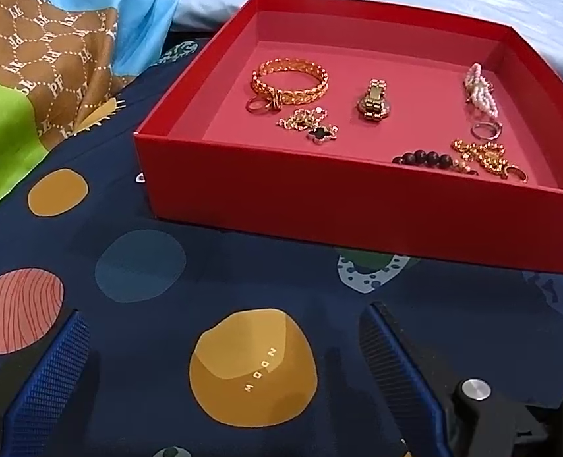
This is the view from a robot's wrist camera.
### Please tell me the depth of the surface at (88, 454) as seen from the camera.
Approximately 112 mm.

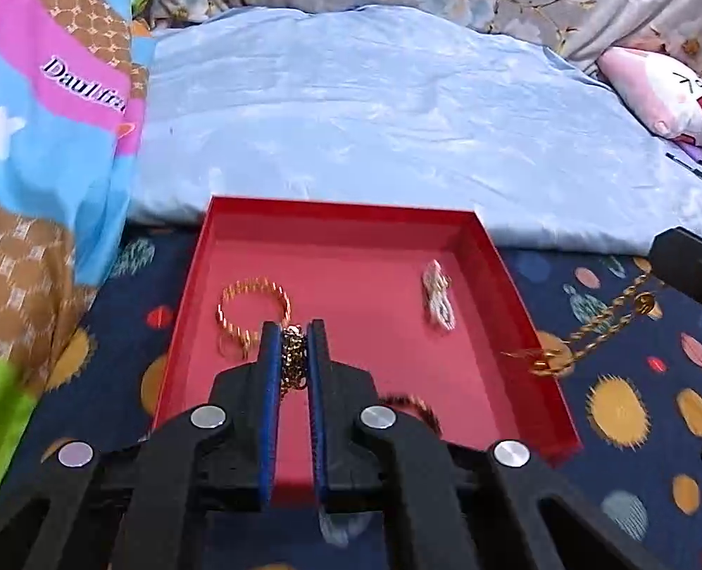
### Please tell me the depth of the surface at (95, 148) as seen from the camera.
Approximately 336 mm.

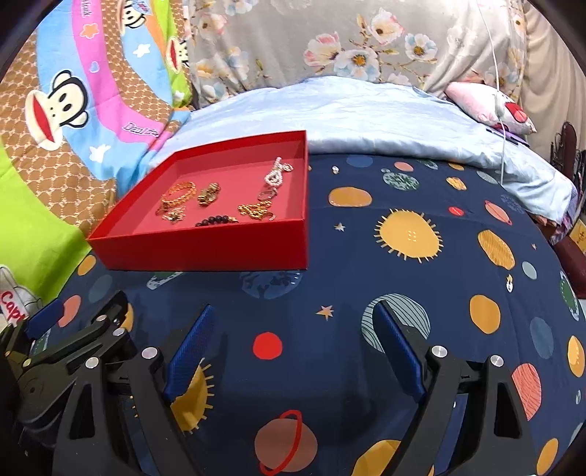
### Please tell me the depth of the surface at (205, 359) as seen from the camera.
Approximately 131 mm.

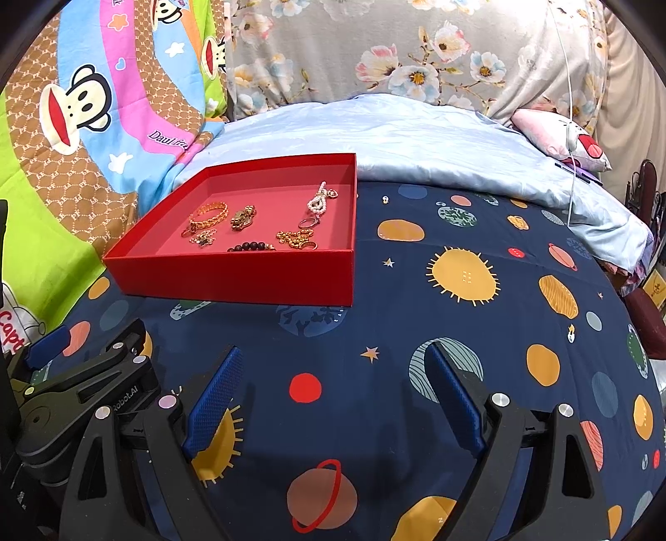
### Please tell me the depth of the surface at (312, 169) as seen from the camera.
Approximately 344 mm.

